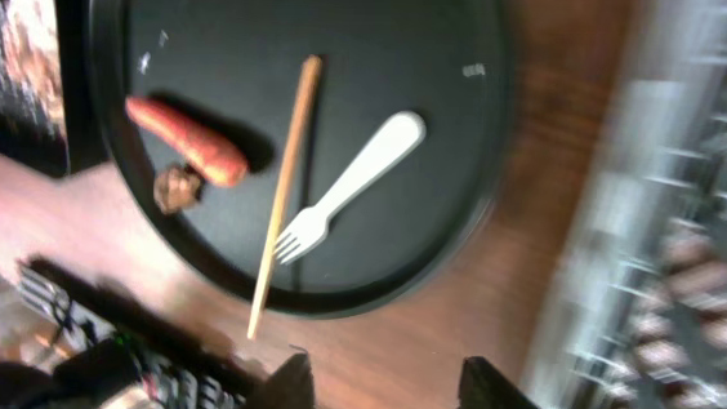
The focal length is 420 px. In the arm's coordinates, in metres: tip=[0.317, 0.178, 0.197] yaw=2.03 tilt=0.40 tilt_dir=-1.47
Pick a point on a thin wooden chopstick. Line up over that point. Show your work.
Thin wooden chopstick: at (311, 67)
Spot straight below the gripper: (503, 194)
Error right in the image ≈ -0.137 m
Error up in the image ≈ 0.081 m
Image right, in the arm's axes = (cos(yaw), sin(yaw)) = (cos(2.03), sin(2.03)) = (-0.443, 0.896)
Image up, in the arm's axes = (-sin(yaw), cos(yaw)) = (-0.896, -0.443)
Move = error right × image right + error up × image up = -0.137 × (-0.443, 0.896) + 0.081 × (-0.896, -0.443) = (-0.012, -0.159) m
New position = tip + move = (0.317, 0.178) + (-0.012, -0.159) = (0.305, 0.019) m
Length of the move = √((-0.012)² + (-0.159)²) = 0.159 m
Lined up to begin with (within 0.02 m)? 0.159 ≥ 0.02, so no
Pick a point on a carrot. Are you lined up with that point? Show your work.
Carrot: at (208, 151)
Spot straight below the gripper: (503, 194)
Error right in the image ≈ -0.221 m
Error up in the image ≈ 0.021 m
Image right, in the arm's axes = (cos(yaw), sin(yaw)) = (cos(2.03), sin(2.03)) = (-0.443, 0.896)
Image up, in the arm's axes = (-sin(yaw), cos(yaw)) = (-0.896, -0.443)
Move = error right × image right + error up × image up = -0.221 × (-0.443, 0.896) + 0.021 × (-0.896, -0.443) = (0.079, -0.207) m
New position = tip + move = (0.317, 0.178) + (0.079, -0.207) = (0.396, -0.029) m
Length of the move = √(0.079² + (-0.207)²) = 0.222 m
Lined up (within 0.02 m)? 0.222 ≥ 0.02, so no
